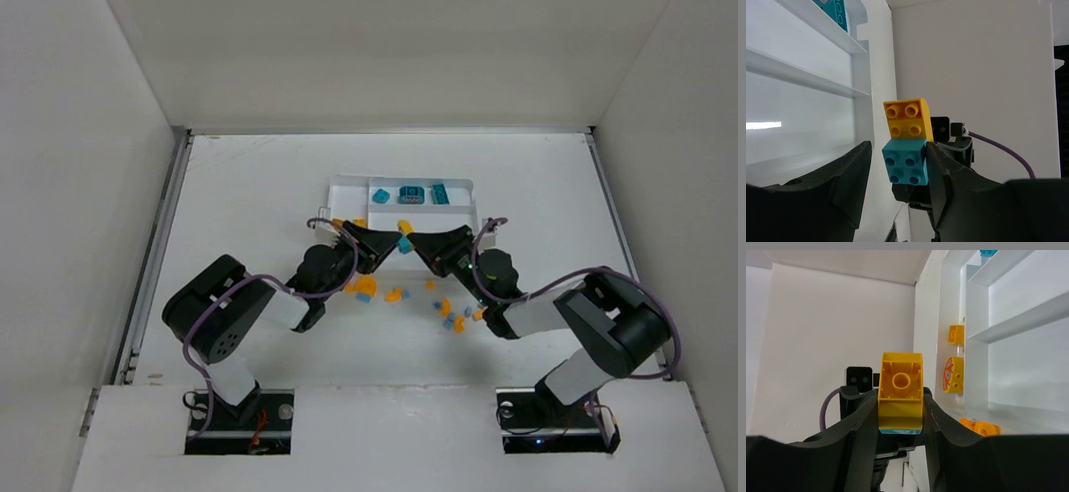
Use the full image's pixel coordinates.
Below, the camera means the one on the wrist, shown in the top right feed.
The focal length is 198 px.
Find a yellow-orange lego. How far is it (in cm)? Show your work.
Position in the image: (907, 118)
Endpoints: (887, 123), (929, 119)
Size in pixels = sqrt((929 - 887)**2 + (123 - 119)**2) = 42 px
Real size ~ 3.5 cm
Distance from the camera = focal length * real size / size in pixels = 198 * 3.5 / 42 = 16.5 cm
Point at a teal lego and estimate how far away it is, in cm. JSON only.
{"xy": [905, 162], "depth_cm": 14.8}
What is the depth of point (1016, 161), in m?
0.677
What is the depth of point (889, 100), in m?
0.605
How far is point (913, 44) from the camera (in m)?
0.735
